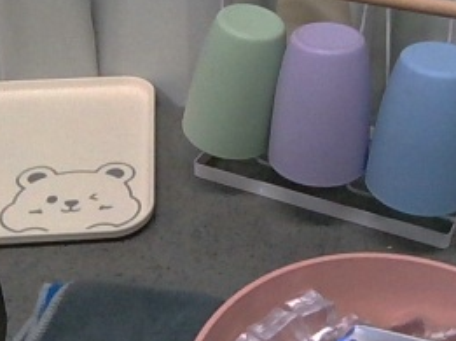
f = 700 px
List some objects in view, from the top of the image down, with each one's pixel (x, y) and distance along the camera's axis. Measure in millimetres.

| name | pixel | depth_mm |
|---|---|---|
| pastel plastic cup | [233, 84] | 534 |
| pastel plastic cup | [320, 126] | 508 |

